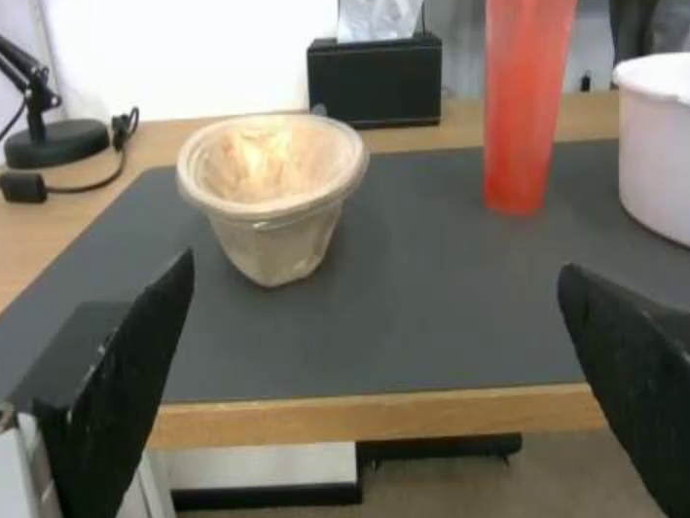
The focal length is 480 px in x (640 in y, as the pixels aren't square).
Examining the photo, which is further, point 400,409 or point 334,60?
point 334,60

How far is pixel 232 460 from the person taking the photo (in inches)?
44.90

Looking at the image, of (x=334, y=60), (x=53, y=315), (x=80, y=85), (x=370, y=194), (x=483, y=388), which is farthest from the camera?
(x=80, y=85)

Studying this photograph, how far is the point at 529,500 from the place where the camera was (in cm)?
119.2

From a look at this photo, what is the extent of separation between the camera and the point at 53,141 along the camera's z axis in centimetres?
68.4

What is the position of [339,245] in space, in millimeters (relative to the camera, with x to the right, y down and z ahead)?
(-6, -9, 424)

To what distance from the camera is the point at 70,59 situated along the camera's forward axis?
853 mm

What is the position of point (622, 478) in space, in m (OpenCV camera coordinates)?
(0.733, 0.436, 1.236)

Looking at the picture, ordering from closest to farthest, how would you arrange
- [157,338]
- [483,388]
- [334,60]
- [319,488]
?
[157,338] → [483,388] → [334,60] → [319,488]

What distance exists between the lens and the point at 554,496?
3.938ft

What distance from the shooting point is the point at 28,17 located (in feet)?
2.633

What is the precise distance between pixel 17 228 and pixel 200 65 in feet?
1.442

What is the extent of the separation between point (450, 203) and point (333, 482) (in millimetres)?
835

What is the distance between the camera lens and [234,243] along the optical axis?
34.7 cm

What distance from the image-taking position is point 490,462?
129.4 cm

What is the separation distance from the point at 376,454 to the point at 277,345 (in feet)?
3.409

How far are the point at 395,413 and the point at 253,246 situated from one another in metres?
0.136

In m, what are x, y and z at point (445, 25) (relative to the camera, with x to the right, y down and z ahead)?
(0.587, -1.029, 2.823)

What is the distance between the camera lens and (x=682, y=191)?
0.365m

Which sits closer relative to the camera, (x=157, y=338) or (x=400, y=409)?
(x=157, y=338)

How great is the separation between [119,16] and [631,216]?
82.5 cm

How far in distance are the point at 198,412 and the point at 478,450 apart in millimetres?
1167

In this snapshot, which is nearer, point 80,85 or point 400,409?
point 400,409
